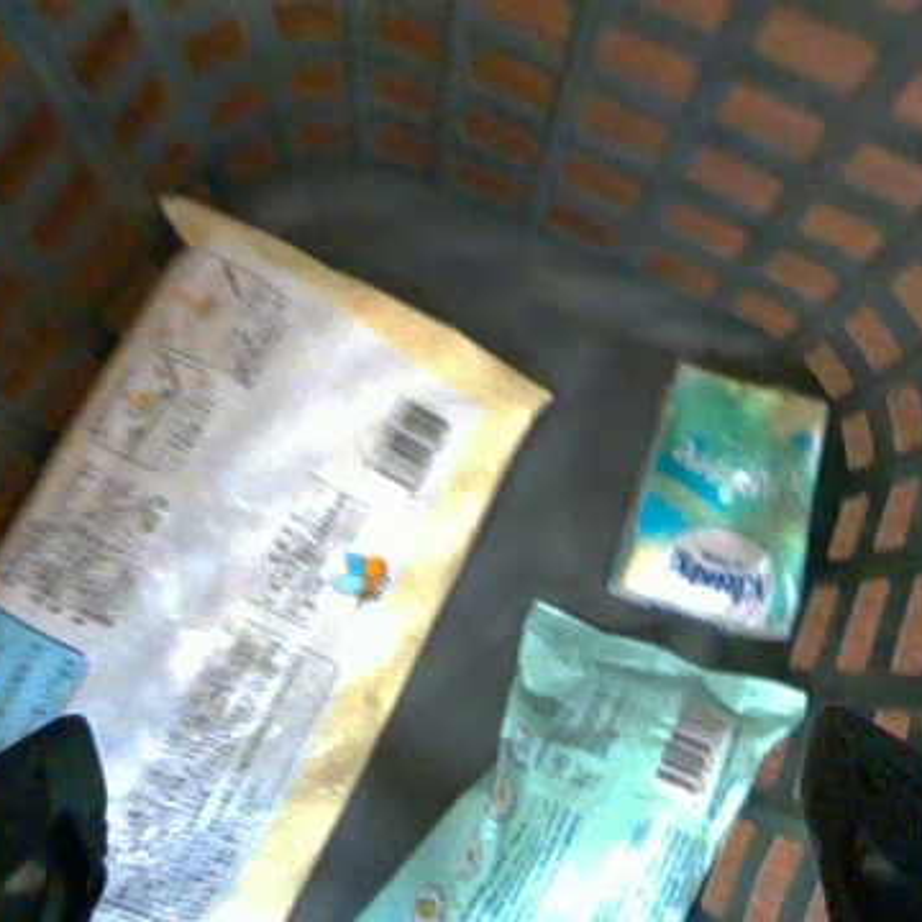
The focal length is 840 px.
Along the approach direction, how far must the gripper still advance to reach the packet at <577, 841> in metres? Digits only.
0.084
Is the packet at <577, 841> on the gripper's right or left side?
right
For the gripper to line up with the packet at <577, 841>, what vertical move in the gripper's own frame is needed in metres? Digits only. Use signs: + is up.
-0.116
